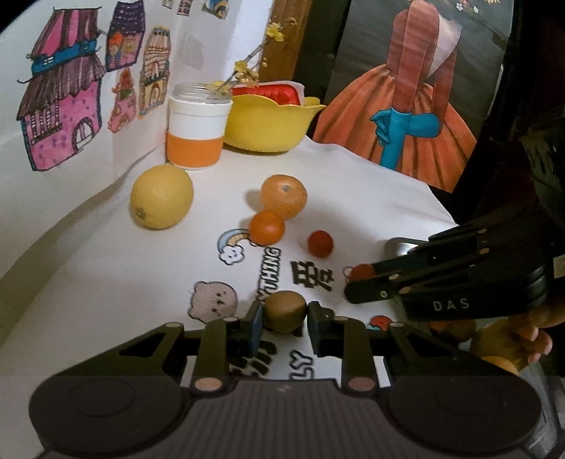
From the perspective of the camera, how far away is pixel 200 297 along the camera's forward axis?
173 mm

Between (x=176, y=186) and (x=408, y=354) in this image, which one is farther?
(x=176, y=186)

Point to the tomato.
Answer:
[362,271]

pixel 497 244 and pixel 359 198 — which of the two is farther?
pixel 359 198

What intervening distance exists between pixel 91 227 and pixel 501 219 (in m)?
0.340

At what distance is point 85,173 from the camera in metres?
0.155

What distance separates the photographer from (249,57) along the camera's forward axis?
29.9 centimetres

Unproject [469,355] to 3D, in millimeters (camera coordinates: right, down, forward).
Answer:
(58, 35, 62)

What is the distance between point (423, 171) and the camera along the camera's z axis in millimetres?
822

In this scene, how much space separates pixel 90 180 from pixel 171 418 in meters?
0.198

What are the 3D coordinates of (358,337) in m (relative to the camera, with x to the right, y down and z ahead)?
(0.027, 0.033, 0.088)

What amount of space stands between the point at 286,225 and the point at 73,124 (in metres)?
0.218

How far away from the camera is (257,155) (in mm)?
412

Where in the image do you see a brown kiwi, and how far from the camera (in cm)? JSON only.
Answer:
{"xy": [285, 310], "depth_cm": 15.0}

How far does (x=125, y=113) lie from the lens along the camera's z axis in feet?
0.602

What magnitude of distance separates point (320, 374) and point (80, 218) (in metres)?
0.223

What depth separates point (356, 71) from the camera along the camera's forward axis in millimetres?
632

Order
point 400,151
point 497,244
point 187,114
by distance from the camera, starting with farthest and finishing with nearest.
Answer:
point 400,151, point 187,114, point 497,244

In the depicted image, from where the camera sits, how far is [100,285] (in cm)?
15.2
